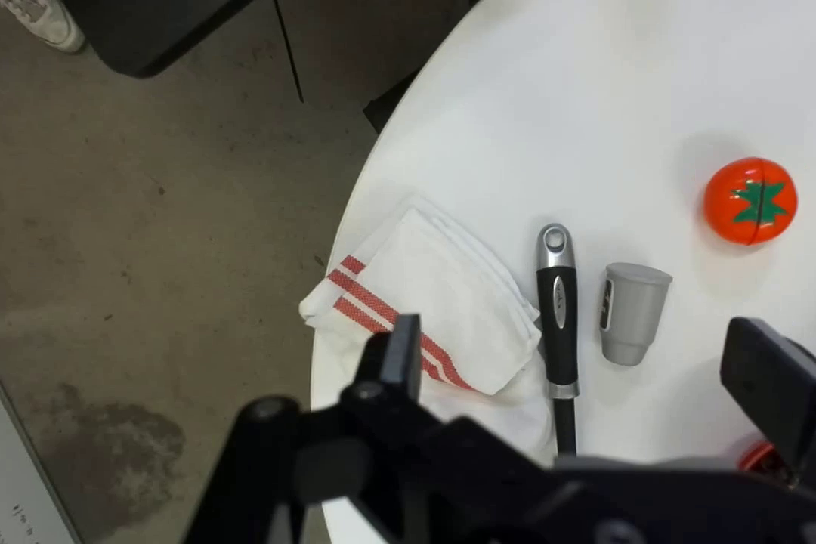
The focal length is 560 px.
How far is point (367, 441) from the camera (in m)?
0.11
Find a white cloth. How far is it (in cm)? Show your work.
Position in the image: (423, 270)
Opposite edges: (355, 249), (547, 441)
Size in pixels = sqrt((547 - 355)**2 + (441 - 249)**2) = 272 px
True size ~ 21.9 cm
Distance = focal length * true size / size in pixels = 560 * 21.9 / 272 = 45.1 cm
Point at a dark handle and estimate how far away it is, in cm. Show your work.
Position in the image: (557, 335)
Opposite edges: (556, 266), (561, 384)
Size in pixels = sqrt((561 - 556)**2 + (384 - 266)**2) = 118 px
True size ~ 9.0 cm
Distance = focal length * true size / size in pixels = 560 * 9.0 / 118 = 42.7 cm
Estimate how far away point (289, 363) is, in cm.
135.4
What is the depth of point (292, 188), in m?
1.28
